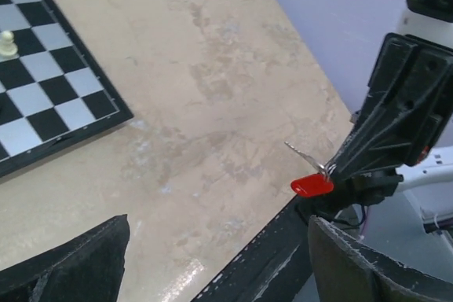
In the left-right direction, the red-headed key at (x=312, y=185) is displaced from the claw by 71 mm to the right.
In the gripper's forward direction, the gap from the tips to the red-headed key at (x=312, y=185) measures 93 mm.
